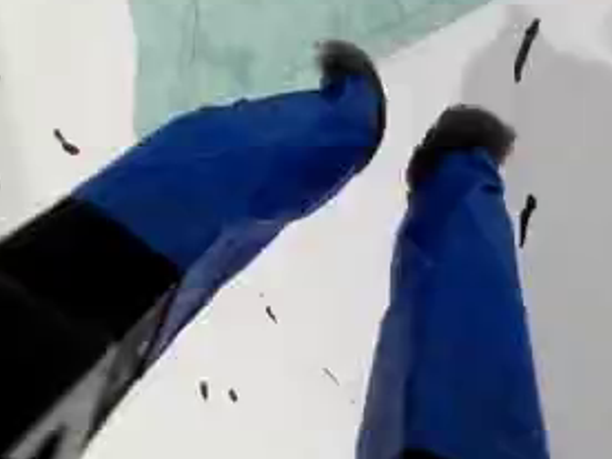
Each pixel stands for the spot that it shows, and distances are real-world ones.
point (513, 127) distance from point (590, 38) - 18 mm
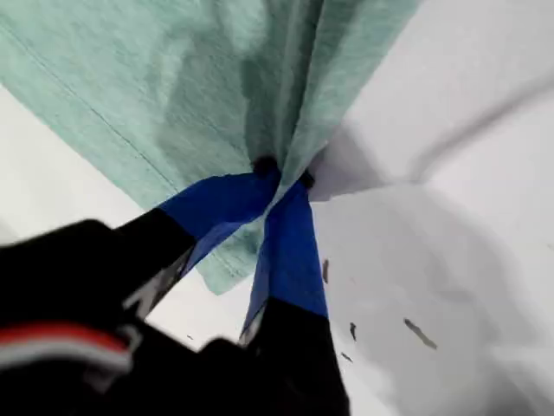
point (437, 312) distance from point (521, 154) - 61 mm
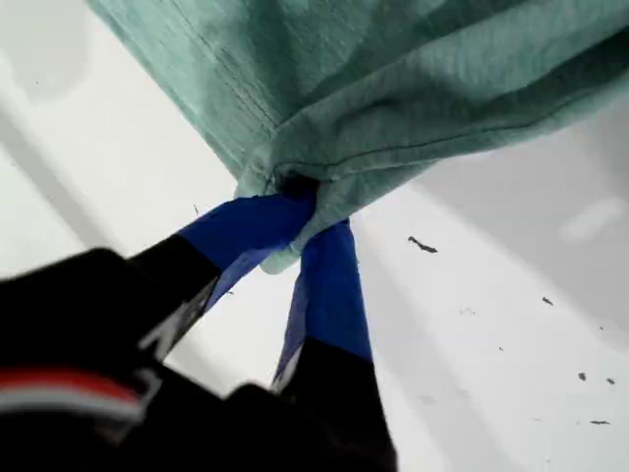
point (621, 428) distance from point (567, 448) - 28 mm
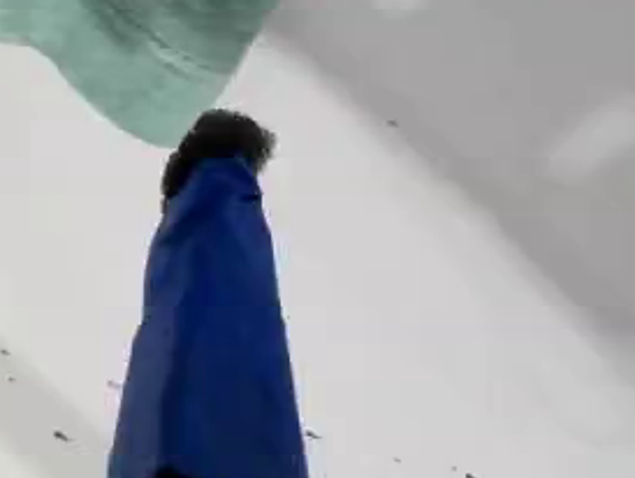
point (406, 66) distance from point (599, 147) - 30 mm
